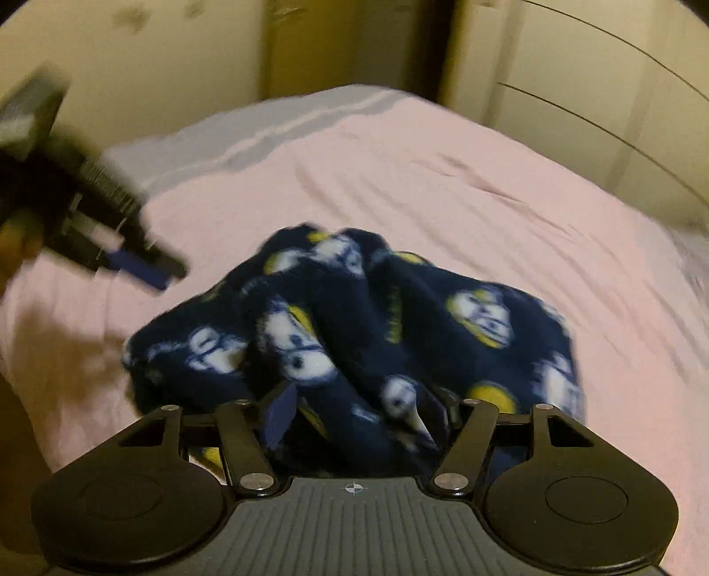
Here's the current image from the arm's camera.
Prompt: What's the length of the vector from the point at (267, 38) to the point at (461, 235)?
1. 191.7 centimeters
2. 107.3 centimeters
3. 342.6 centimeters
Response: 1

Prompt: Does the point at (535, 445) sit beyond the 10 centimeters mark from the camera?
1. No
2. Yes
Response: 1

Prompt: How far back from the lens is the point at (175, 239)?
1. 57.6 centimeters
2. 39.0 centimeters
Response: 2

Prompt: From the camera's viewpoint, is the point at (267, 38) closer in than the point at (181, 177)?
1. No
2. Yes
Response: 1

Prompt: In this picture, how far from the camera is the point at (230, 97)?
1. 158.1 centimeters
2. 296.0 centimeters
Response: 1

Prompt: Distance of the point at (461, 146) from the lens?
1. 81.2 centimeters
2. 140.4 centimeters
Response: 1

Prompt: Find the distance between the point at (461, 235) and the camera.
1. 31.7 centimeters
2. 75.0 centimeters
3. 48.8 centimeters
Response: 3

